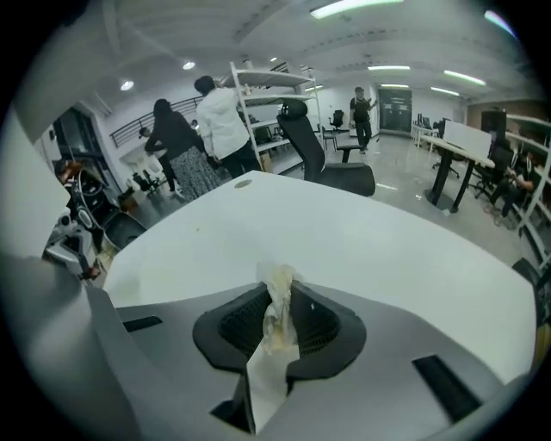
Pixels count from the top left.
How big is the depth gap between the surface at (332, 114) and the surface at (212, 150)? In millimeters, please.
3571 mm
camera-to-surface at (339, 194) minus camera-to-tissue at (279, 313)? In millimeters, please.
146 mm
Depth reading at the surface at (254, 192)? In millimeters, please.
324 mm
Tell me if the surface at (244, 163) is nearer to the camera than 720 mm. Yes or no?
No
